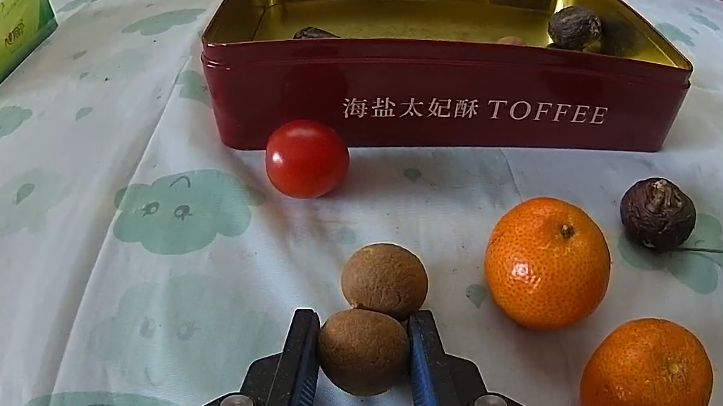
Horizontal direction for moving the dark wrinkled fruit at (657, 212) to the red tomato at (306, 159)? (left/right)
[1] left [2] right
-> [1]
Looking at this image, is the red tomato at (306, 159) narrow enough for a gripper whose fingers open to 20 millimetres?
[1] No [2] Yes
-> [1]
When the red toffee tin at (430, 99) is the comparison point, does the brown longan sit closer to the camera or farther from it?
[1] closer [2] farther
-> [1]
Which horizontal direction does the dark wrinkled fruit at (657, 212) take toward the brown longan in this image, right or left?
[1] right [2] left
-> [2]
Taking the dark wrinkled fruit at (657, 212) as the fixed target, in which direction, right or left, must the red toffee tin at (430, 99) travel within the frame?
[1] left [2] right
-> [2]
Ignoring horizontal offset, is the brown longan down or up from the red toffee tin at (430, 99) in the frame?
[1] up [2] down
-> [2]
